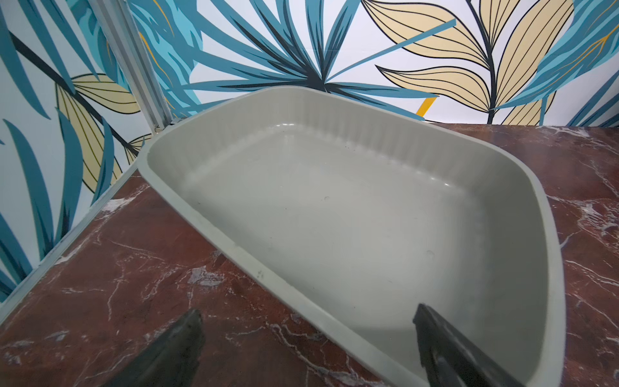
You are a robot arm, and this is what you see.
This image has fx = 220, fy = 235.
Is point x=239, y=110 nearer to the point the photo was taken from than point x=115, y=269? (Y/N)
N

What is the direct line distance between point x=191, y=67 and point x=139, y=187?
approx. 22.9 cm

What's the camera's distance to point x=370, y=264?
approx. 20.2 cm

